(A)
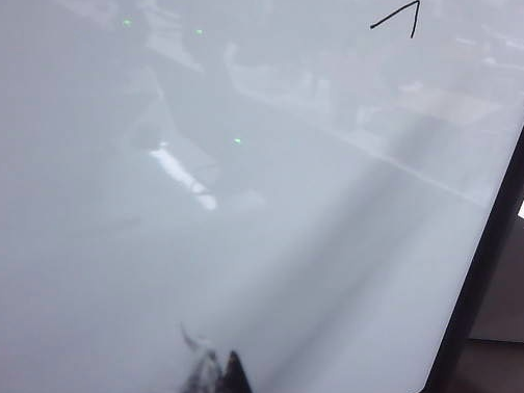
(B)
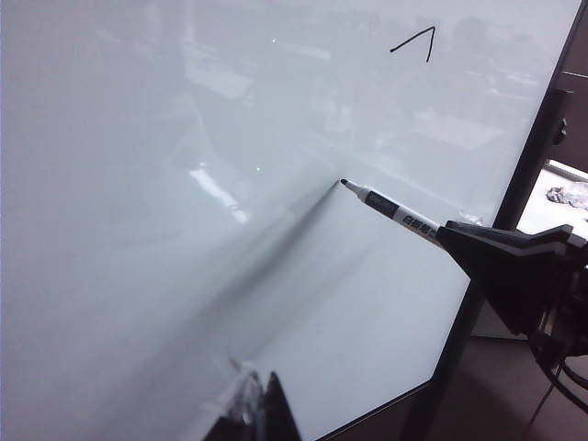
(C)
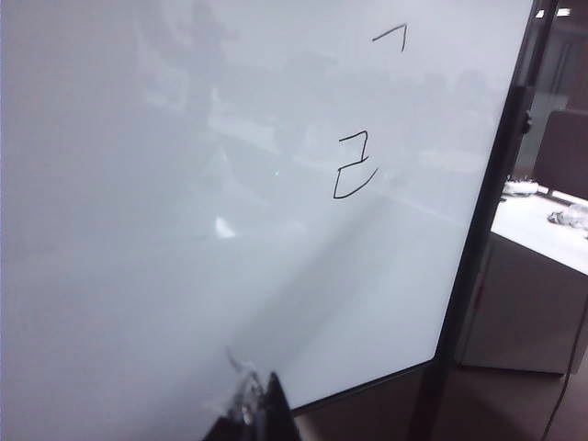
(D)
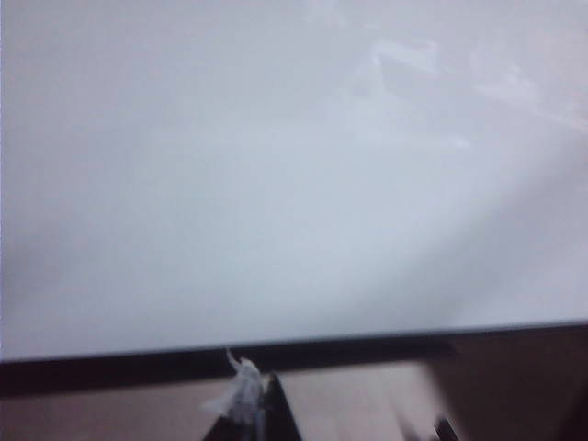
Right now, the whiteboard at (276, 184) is 255 mm from the gripper tips.
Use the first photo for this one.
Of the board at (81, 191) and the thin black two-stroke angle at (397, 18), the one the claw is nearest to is the board.
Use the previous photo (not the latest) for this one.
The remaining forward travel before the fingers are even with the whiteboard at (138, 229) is 268 mm.
